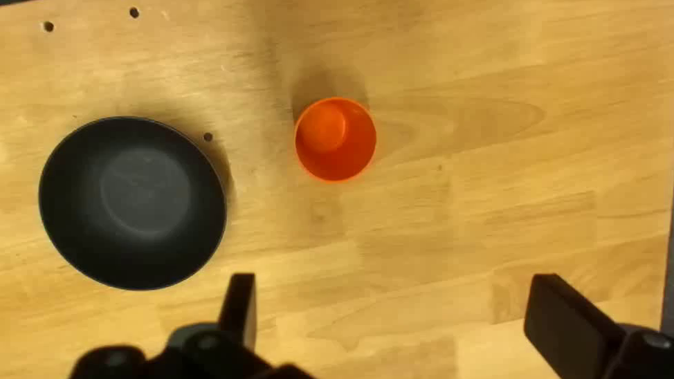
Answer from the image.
Q1. which one is shorter in length in real life, the bowl at pixel [133, 202] or the cup?
A1. The cup.

Q2. Can you tell me if the cup is right or left of the bowl at pixel [133, 202] in this shot?
A2. Right.

Q3. In the image, is the cup up or down from the bowl at pixel [133, 202]?
A3. Up.

